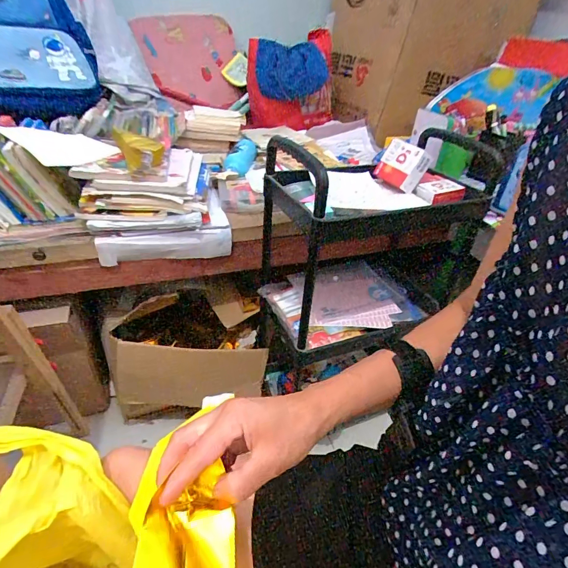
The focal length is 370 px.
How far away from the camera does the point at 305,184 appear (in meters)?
0.71

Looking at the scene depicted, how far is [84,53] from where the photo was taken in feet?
2.96

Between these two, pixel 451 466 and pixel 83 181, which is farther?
pixel 83 181

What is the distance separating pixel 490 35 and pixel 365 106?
503 millimetres

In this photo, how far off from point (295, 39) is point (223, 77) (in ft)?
4.31

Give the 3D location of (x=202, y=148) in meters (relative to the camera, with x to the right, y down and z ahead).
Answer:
(-0.220, -0.367, 1.002)

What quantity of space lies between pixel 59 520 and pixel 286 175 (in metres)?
0.61

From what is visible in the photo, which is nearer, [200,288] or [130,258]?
[130,258]

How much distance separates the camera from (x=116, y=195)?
2.332ft

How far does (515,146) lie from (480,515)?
893 mm

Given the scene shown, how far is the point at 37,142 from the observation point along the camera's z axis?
2.586 ft

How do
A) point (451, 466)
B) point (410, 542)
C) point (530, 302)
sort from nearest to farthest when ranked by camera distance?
1. point (530, 302)
2. point (451, 466)
3. point (410, 542)

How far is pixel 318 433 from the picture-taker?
0.986 ft

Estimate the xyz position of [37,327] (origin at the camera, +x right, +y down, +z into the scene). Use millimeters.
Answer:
(-479, 84, 720)

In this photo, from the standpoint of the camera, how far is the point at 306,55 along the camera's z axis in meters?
1.26

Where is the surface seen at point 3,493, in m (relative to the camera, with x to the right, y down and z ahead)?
(-0.267, 0.200, 0.353)

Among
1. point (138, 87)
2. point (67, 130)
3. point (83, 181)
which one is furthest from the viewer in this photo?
point (138, 87)

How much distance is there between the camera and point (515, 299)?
250 mm

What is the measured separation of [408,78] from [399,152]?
2.196 ft

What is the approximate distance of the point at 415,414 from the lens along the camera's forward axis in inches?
12.32

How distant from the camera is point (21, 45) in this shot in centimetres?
80.4

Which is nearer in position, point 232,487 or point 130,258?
point 232,487

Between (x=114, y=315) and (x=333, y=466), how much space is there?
603 millimetres
